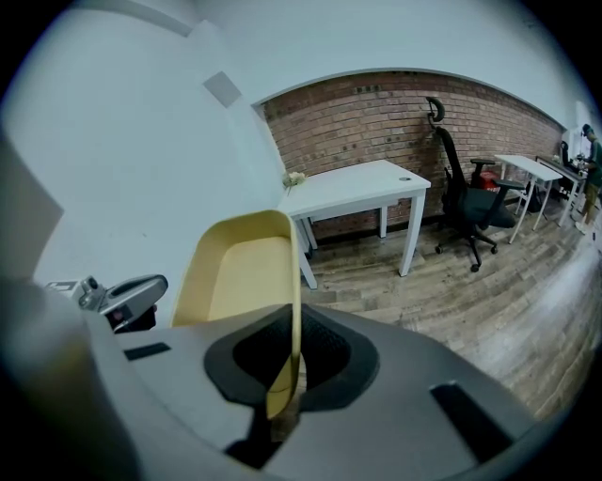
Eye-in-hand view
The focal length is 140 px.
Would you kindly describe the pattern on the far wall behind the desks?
It has a reddish-brown brick pattern with pale mortar lines.
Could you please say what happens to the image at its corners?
The corners go dark, as is typical of a wide fisheye lens.
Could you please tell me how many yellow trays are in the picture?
Just one
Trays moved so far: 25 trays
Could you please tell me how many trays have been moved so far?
So far, 25 trays have been moved.
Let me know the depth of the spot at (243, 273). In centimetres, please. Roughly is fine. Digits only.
16
